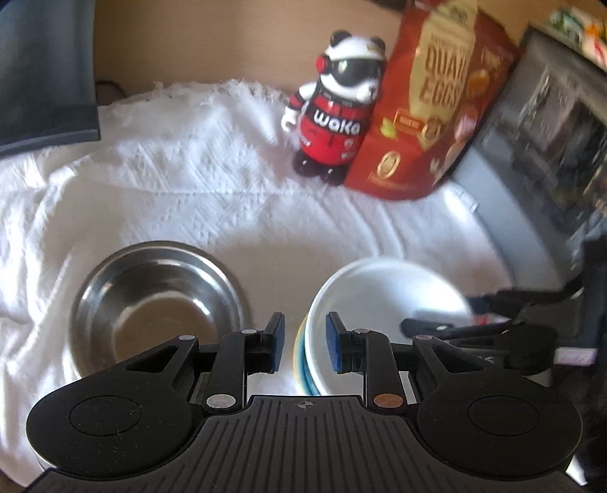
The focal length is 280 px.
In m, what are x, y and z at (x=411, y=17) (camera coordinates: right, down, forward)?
(0.122, -0.267, 0.228)

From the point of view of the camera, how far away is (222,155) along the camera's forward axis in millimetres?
401

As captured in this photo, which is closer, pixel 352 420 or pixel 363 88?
pixel 352 420

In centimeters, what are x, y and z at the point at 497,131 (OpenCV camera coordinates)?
(38.3, -23.4, 43.6)

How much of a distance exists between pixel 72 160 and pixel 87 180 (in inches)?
1.89

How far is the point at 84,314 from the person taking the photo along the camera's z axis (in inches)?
7.96

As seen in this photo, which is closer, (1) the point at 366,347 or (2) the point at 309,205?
(1) the point at 366,347

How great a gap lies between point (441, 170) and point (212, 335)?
444 millimetres

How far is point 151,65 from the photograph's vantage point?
13.13 inches

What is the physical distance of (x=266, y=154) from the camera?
0.432 meters

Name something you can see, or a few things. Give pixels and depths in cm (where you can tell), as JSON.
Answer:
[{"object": "dark monitor", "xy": [42, 76]}, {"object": "panda figurine", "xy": [336, 110], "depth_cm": 34.7}, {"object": "steel bowl", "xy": [152, 300], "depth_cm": 26.6}, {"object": "dark appliance", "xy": [550, 152]}, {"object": "white plate", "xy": [387, 288]}, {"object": "white cloth", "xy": [197, 182], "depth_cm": 38.3}]

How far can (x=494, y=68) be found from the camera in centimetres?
31.9

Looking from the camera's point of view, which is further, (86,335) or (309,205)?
(309,205)

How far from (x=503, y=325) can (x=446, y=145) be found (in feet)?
1.094

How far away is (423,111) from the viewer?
1.084ft

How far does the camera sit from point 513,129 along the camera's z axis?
0.386 metres

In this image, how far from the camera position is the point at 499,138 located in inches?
17.37

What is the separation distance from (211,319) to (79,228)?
0.701 ft
